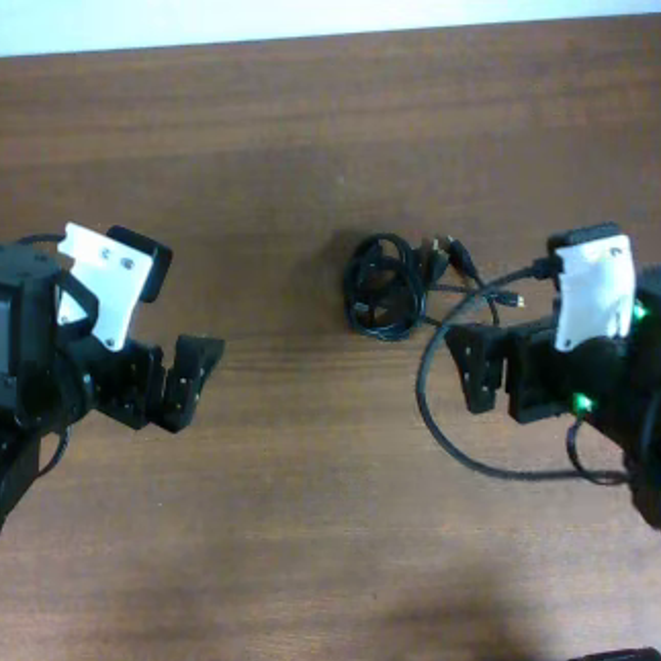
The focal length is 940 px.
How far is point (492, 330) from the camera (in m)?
0.645
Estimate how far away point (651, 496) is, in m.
0.518
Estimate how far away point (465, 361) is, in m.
0.700
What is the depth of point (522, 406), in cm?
64.9
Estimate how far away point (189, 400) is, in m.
0.642
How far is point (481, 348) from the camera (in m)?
0.642
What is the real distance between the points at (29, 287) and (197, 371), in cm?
15.1
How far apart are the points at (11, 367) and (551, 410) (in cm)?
37.4
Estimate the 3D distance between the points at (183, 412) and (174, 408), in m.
0.007
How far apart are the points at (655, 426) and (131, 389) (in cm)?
33.2
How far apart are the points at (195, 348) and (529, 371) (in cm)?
22.8
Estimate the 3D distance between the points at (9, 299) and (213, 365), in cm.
21.9
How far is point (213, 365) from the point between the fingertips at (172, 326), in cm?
5.5
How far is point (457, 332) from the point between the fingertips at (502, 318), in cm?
6.0
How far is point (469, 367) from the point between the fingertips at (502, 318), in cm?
6.7
